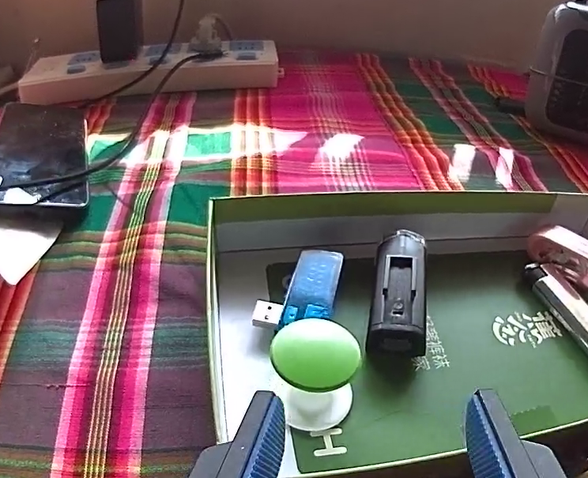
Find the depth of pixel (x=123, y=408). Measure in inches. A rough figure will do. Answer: 7 inches.
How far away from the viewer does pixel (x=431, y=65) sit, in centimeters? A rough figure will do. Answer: It's about 54 centimeters away.
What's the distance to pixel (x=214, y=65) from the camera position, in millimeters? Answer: I'd say 427 millimeters.
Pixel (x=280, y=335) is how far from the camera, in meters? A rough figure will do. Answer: 0.18 meters from the camera.
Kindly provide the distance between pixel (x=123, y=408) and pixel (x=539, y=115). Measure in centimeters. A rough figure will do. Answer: I'd say 42 centimeters.
